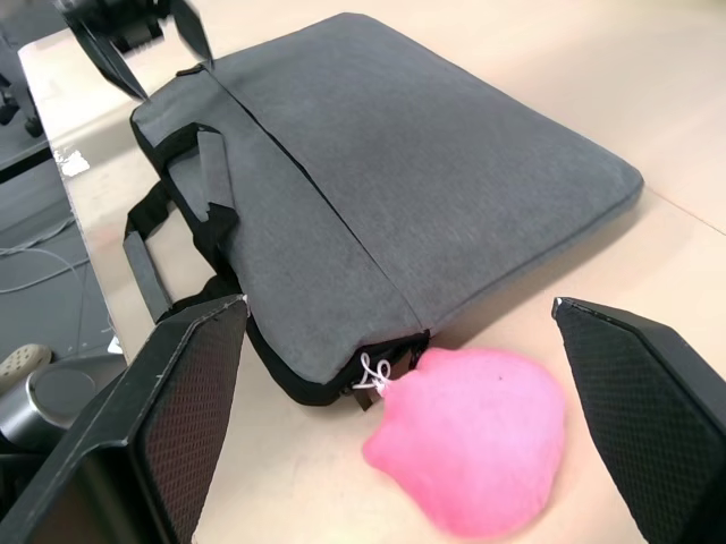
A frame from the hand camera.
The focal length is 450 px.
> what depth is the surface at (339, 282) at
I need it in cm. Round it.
Close to 26 cm.
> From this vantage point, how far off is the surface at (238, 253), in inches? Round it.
Around 11 in.
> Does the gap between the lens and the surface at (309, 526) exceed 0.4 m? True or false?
False
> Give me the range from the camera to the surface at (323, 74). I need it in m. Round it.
The camera is 0.40 m from the surface at (323, 74).
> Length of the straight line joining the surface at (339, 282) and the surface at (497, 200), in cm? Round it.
Approximately 11 cm.
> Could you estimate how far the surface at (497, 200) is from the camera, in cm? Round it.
I'd estimate 28 cm.
